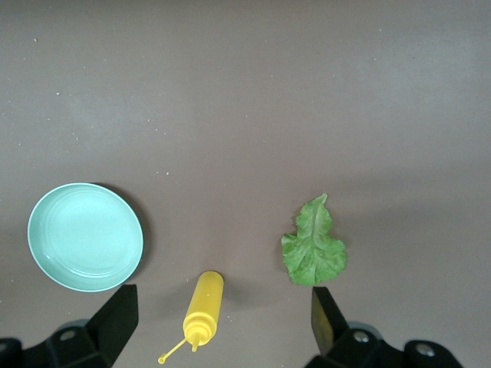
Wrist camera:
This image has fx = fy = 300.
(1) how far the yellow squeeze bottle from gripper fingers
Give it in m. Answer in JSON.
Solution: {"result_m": 0.282}
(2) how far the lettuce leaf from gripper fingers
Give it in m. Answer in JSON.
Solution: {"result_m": 0.400}
